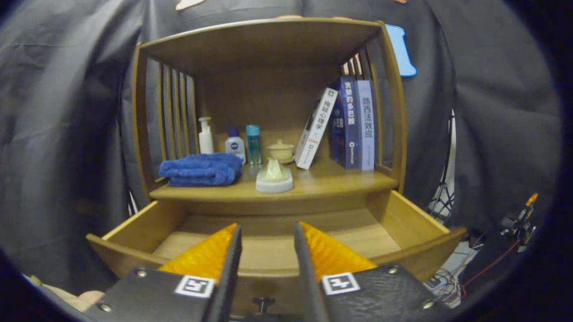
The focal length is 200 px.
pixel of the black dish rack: can't see any black dish rack
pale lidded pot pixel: [280, 151]
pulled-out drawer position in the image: [401, 220]
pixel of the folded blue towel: [201, 170]
